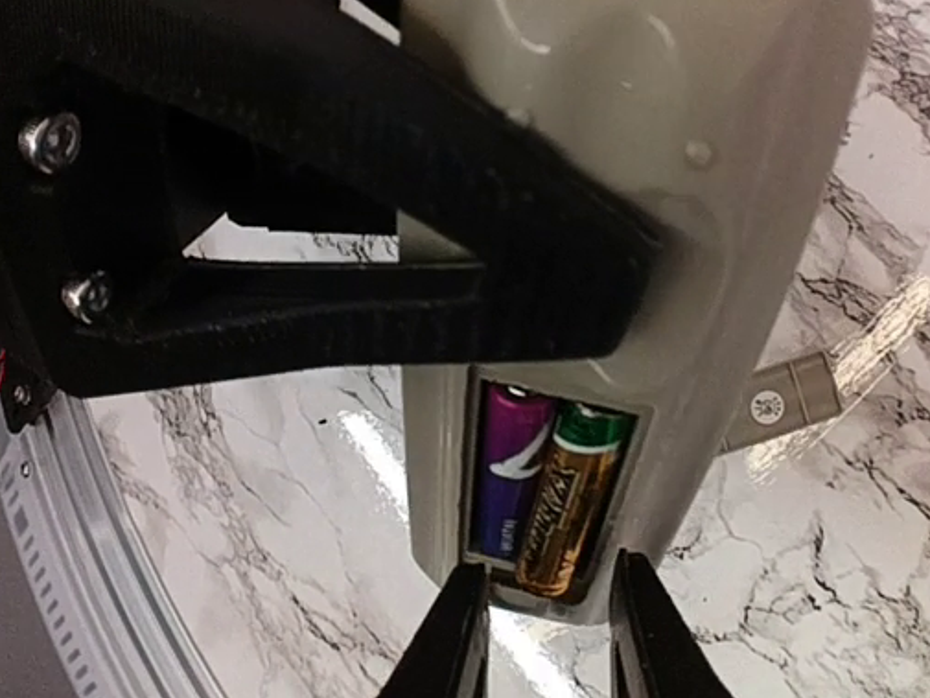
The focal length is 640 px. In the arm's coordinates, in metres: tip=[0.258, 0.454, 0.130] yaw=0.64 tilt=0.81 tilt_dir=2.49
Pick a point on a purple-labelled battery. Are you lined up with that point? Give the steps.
Purple-labelled battery: at (516, 417)
Spot straight below the gripper: (559, 577)
Error right in the picture ≈ 0.001 m
Error up in the picture ≈ 0.027 m
Picture right, in the arm's axes = (cos(yaw), sin(yaw)) = (cos(0.64), sin(0.64)) = (0.802, 0.597)
Picture up, in the arm's axes = (-sin(yaw), cos(yaw)) = (-0.597, 0.802)
Move = error right * picture right + error up * picture up = 0.001 * (0.802, 0.597) + 0.027 * (-0.597, 0.802) = (-0.015, 0.022) m
New position = tip + move = (0.258, 0.454) + (-0.015, 0.022) = (0.243, 0.476) m
Length of the move = sqrt((-0.015)^2 + 0.022^2) = 0.027 m
Lined up (within 0.02 m)? 0.027 >= 0.02, so no
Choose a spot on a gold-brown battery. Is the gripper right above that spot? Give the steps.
Gold-brown battery: at (590, 437)
Spot straight below the gripper: (559, 577)
Error right in the picture ≈ 0.010 m
Error up in the picture ≈ 0.024 m
Picture right, in the arm's axes = (cos(yaw), sin(yaw)) = (cos(0.64), sin(0.64)) = (0.802, 0.597)
Picture up, in the arm's axes = (-sin(yaw), cos(yaw)) = (-0.597, 0.802)
Move = error right * picture right + error up * picture up = 0.010 * (0.802, 0.597) + 0.024 * (-0.597, 0.802) = (-0.006, 0.025) m
New position = tip + move = (0.258, 0.454) + (-0.006, 0.025) = (0.252, 0.479) m
Length of the move = sqrt((-0.006)^2 + 0.025^2) = 0.026 m
Lined up (within 0.02 m)? 0.026 >= 0.02, so no
